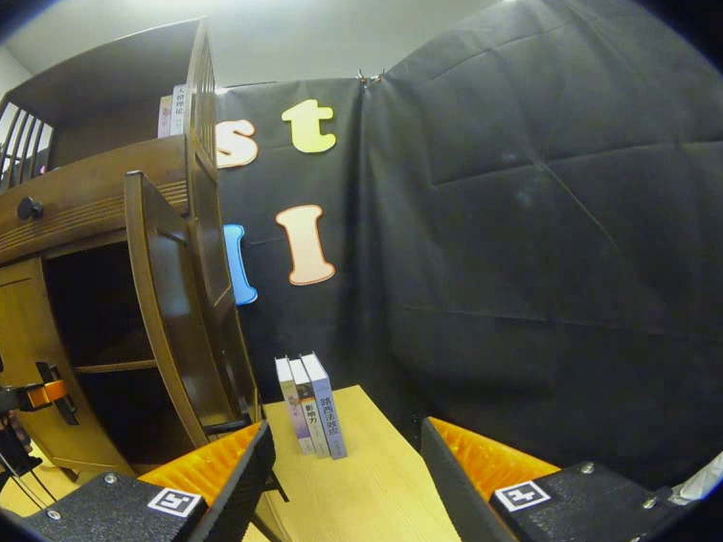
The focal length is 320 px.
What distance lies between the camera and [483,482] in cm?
7.8

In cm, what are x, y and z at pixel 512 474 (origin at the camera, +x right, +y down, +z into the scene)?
(5.7, 8.2, 7.7)

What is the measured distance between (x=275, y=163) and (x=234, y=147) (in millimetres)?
175

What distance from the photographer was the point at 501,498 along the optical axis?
59 millimetres

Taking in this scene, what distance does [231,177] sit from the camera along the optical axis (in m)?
0.958

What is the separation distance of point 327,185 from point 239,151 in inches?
14.32

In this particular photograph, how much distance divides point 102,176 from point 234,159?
2.447 feet

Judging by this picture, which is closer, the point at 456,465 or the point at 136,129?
the point at 456,465

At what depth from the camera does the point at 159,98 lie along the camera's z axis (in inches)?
20.97

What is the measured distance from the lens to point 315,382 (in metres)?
0.506

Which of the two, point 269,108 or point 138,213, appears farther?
point 269,108

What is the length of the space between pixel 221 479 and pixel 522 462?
0.374ft

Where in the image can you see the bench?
[351, 499]

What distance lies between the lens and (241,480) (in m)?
0.084

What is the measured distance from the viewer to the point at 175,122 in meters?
0.536

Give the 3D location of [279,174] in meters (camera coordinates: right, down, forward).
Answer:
(-0.294, -0.401, 1.040)

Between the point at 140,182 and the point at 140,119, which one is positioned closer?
the point at 140,182

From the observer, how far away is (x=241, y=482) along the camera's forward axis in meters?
0.083
